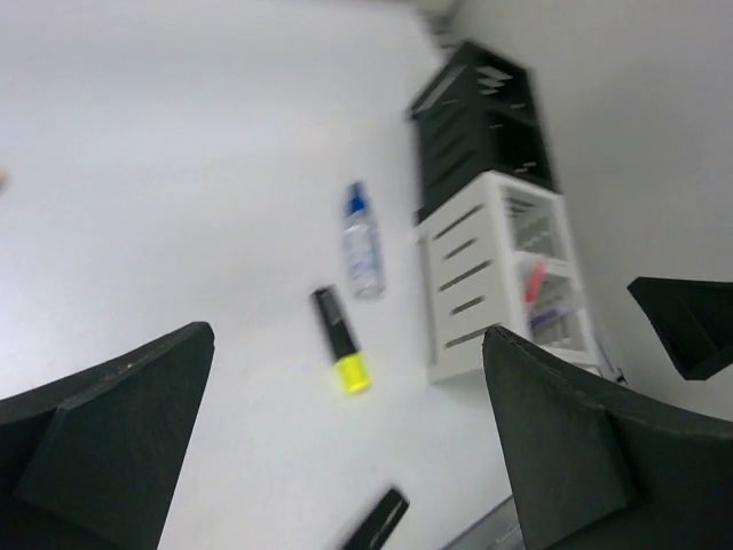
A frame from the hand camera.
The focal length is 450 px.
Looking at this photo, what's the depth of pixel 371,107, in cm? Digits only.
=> 59.1
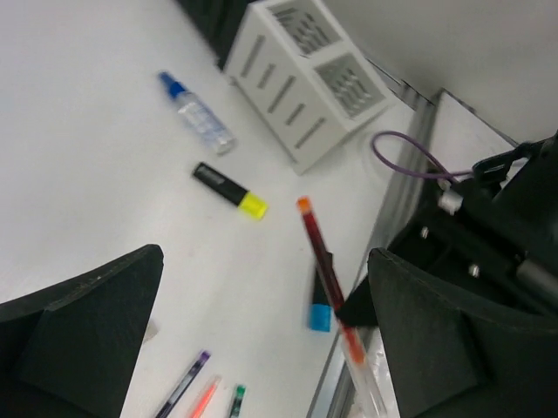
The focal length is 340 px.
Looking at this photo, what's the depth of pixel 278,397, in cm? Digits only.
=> 39.6
